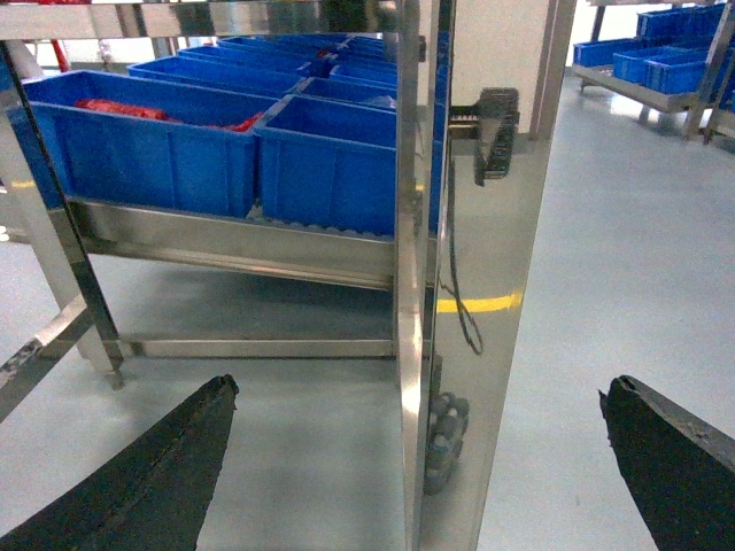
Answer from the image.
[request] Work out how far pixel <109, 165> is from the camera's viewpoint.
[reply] 83.0 cm
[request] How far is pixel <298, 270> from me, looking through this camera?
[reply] 88.8 cm
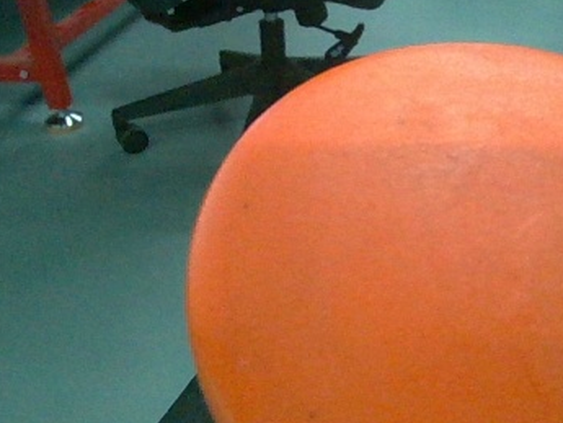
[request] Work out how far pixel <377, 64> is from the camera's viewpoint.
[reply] 8.6 cm
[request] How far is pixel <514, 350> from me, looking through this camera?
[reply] 6.3 cm
